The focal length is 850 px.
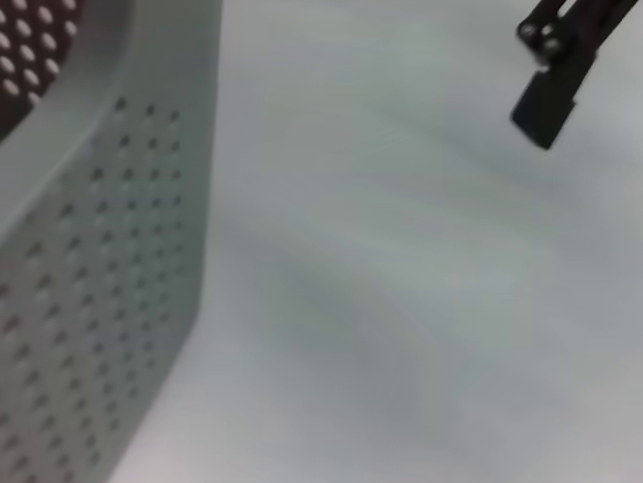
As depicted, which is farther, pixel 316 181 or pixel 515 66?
pixel 515 66

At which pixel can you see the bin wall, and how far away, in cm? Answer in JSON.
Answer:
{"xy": [113, 214], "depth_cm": 17.9}

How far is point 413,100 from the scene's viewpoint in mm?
378

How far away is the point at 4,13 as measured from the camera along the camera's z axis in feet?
0.903

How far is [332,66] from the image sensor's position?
0.384m

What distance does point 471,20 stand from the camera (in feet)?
1.369

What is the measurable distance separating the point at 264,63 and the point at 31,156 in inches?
10.16

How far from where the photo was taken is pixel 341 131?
0.361 metres

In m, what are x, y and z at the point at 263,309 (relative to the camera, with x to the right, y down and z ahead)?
(-0.021, 0.024, 0.303)

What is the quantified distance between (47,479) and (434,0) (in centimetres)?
30.6

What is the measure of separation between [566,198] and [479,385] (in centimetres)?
10.1

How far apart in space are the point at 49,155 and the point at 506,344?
21.1 cm

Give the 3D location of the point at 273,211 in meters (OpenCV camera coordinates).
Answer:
(-0.019, -0.012, 0.331)

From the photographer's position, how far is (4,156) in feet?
0.429

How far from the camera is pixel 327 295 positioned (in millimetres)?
310

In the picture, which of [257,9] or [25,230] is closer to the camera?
[25,230]

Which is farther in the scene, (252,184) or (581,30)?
(252,184)

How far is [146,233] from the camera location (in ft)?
0.667
